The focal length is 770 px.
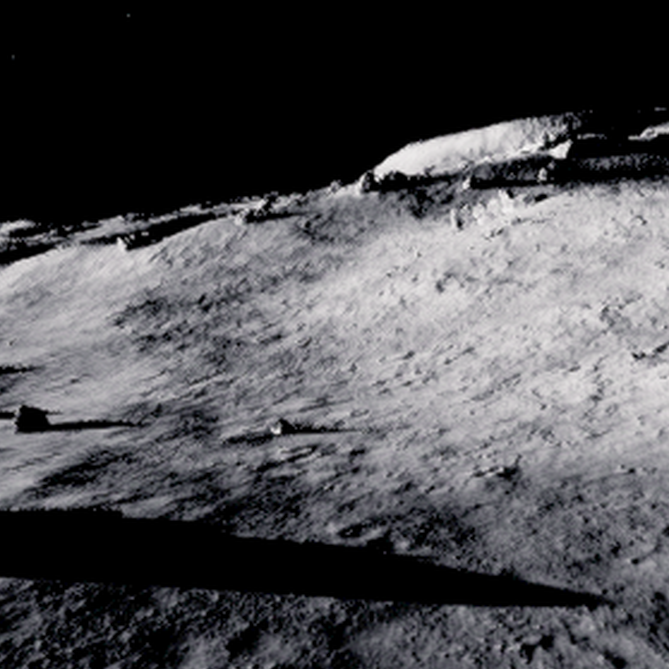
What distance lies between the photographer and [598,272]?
4828cm

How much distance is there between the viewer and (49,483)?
1902 cm

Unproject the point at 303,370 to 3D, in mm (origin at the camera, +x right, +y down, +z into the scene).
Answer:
(-1891, 1755, 41939)

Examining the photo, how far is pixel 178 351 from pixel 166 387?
11.9 metres

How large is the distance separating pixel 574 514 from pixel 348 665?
665 cm

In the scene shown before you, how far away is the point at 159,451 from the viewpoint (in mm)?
22803

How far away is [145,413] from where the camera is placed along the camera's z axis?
33.6 metres

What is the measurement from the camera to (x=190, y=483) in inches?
723

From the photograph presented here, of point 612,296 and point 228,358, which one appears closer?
point 612,296

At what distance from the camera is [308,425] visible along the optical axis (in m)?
25.8

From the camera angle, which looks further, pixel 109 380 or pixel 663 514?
pixel 109 380

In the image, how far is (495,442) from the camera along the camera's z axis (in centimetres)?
2093

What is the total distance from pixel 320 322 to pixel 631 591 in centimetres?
4529

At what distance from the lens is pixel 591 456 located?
18.5m

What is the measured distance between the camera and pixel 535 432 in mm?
21648

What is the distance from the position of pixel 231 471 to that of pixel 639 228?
1720 inches

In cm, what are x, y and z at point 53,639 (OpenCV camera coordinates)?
(-359, 381, 993)

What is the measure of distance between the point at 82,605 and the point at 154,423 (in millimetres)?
19618

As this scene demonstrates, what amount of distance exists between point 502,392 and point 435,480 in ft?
41.7

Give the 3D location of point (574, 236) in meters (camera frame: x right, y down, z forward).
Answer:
(16.70, -7.47, 59.41)

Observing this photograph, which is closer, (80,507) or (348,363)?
(80,507)

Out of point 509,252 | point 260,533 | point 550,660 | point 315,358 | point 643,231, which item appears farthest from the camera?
point 509,252

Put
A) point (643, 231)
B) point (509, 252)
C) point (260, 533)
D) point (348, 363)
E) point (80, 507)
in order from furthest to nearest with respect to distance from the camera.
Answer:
point (509, 252) → point (643, 231) → point (348, 363) → point (80, 507) → point (260, 533)
